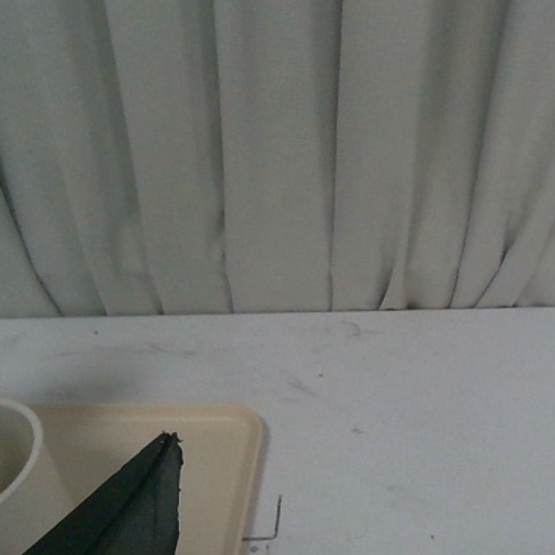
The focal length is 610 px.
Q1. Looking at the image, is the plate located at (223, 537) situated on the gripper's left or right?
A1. left

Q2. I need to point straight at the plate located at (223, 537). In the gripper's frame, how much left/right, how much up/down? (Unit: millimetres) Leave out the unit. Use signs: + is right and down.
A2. -93, 259

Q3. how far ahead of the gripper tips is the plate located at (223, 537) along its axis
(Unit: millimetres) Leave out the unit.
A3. 186

